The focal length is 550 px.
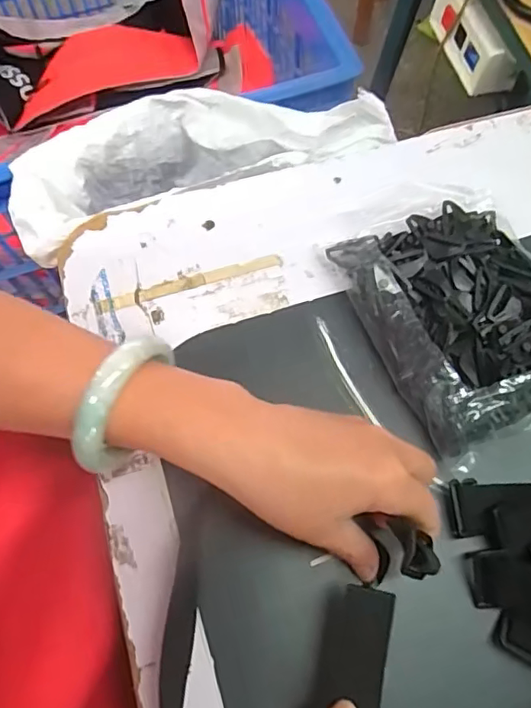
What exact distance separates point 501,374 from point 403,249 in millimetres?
109

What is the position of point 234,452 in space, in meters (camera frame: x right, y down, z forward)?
(-0.015, 0.046, 0.263)

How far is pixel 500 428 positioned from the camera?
0.336 meters

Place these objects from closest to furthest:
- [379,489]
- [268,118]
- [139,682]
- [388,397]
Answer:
[379,489] < [139,682] < [388,397] < [268,118]

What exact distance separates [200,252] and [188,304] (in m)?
0.042

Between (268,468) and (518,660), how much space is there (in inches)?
7.26

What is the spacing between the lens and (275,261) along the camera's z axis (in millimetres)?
396

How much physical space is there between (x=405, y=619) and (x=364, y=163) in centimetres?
31.8

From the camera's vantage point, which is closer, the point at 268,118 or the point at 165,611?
the point at 165,611

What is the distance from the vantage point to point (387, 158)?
1.402 feet

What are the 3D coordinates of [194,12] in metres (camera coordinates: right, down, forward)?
(-0.130, -0.629, 1.003)

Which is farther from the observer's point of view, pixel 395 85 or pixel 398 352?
pixel 395 85

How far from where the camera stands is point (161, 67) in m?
1.058

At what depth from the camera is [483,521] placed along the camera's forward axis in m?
0.323

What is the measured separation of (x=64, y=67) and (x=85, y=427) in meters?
0.994

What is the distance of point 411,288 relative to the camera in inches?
14.47

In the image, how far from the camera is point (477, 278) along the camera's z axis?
36.2 cm

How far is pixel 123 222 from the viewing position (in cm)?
40.5

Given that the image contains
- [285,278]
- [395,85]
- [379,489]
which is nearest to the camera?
[379,489]

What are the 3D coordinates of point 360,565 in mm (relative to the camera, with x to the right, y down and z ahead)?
(53, 118, 308)

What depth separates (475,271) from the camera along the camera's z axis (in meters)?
0.363

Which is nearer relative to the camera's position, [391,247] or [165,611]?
[165,611]

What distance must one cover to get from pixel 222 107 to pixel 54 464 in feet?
1.383
